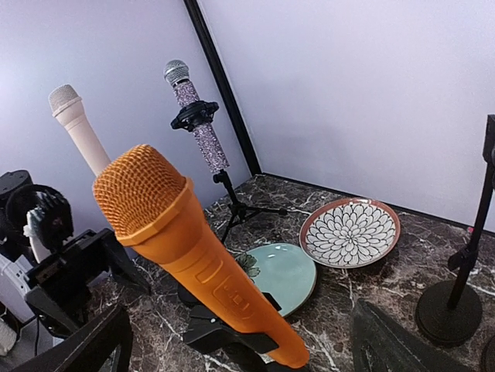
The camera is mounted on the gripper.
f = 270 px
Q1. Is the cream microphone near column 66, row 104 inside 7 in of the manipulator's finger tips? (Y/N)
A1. N

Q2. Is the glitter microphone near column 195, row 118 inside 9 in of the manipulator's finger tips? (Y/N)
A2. N

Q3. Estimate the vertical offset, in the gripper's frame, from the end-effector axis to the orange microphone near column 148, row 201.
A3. 1.3 in up

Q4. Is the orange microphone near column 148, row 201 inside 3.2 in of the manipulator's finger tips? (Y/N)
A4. Y

